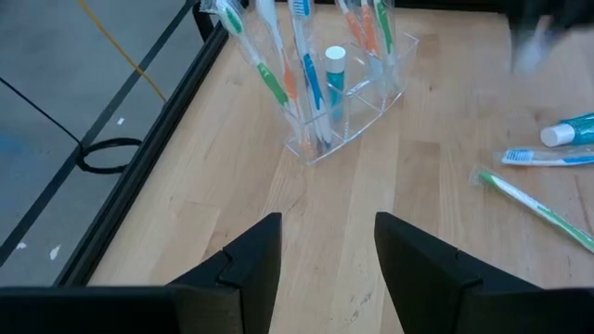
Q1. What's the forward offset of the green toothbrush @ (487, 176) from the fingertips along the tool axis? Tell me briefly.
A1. Roughly 209 millimetres ahead of the tips.

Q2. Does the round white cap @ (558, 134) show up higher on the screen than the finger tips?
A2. Yes.

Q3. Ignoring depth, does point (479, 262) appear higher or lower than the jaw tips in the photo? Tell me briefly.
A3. In the photo, point (479, 262) appears lower than the jaw tips.

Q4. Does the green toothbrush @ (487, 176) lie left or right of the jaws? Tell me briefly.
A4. Confirmed: right.

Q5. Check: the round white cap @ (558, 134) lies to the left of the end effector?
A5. no

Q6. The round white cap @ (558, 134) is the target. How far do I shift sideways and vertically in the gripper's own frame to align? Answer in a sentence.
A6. Shift 275 millimetres right and 20 millimetres down.

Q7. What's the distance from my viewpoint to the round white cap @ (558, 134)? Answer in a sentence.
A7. Its depth is about 328 millimetres.

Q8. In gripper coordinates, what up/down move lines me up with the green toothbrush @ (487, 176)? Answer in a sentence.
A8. It's 63 millimetres down in the gripper's frame.

